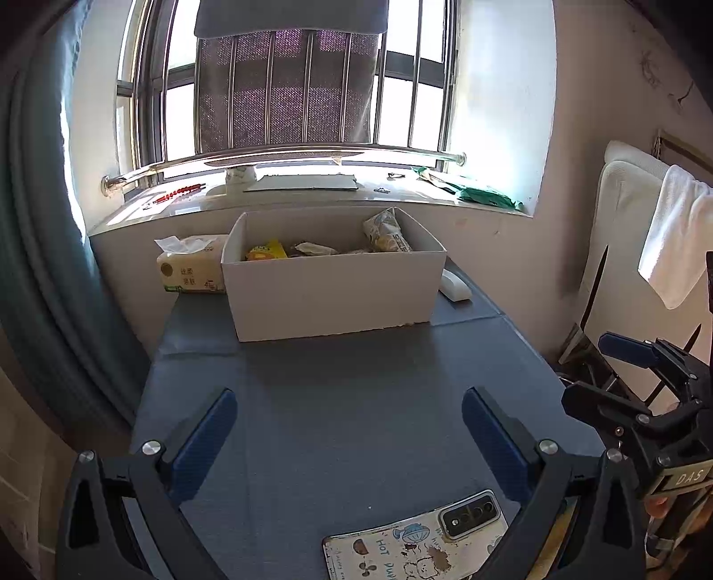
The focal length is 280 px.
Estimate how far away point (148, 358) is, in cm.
63.0
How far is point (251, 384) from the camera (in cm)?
29.8
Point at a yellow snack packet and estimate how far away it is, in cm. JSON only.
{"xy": [267, 250], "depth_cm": 44.3}
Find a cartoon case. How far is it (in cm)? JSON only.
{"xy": [419, 537], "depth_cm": 16.3}
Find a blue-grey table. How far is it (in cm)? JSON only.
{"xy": [356, 401], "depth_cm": 29.2}
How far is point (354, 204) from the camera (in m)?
0.53
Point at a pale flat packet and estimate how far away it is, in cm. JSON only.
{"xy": [314, 248], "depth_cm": 44.2}
